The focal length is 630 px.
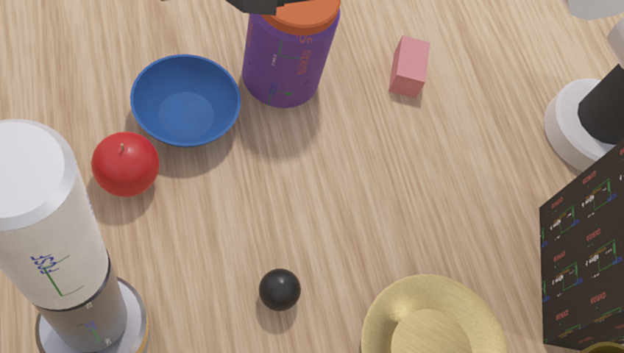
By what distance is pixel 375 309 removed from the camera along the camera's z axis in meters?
0.603

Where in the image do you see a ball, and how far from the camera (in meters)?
(279, 290), 0.570 meters

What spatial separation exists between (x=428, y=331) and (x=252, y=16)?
350 mm

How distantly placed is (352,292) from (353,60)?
11.15 inches

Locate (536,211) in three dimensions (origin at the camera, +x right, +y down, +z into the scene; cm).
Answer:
(24.9, 3.9, 70.1)

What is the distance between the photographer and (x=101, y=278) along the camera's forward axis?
371 mm

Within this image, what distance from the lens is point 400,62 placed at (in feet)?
2.356

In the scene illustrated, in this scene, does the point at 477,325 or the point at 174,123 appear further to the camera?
the point at 174,123

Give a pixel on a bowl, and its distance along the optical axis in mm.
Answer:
(185, 100), 681 mm

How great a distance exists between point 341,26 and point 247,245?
0.308 metres

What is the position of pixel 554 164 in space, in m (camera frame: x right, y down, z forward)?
(0.282, -0.014, 0.734)

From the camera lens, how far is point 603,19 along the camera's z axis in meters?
0.856

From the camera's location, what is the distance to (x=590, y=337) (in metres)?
0.593

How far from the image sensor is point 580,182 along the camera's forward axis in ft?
2.049

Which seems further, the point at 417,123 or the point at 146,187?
the point at 417,123

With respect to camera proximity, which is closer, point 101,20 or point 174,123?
point 174,123

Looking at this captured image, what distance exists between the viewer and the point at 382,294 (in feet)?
2.002

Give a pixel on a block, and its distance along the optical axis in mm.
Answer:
(409, 67), 717 mm

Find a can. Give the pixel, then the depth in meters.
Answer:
(46, 218), 0.263 meters

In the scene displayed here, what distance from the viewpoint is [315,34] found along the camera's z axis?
59.8 cm
